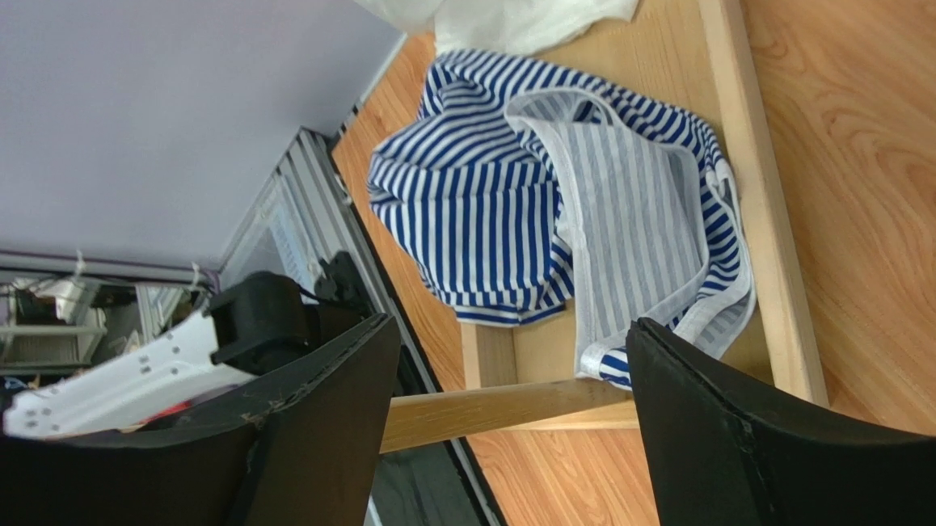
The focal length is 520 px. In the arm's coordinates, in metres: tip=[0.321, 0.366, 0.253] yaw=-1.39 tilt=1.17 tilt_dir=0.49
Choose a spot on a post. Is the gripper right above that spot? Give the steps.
Post: pixel (511, 406)
Spot straight below the gripper: (729, 346)
Error right in the image ≈ -0.052 m
Error up in the image ≈ -0.029 m
Image right, in the arm's axes = (cos(yaw), sin(yaw)) = (cos(-1.39), sin(-1.39)) = (0.180, -0.984)
Image up, in the arm's axes = (-sin(yaw), cos(yaw)) = (0.984, 0.180)
Move = error right × image right + error up × image up = -0.052 × (0.180, -0.984) + (-0.029) × (0.984, 0.180) = (-0.038, 0.046) m
Target = tip + move = (0.321, 0.366) + (-0.038, 0.046) = (0.283, 0.412) m
Length of the move = √((-0.038)² + 0.046²) = 0.060 m
Lined up (within 0.02 m)? 0.060 ≥ 0.02, so no
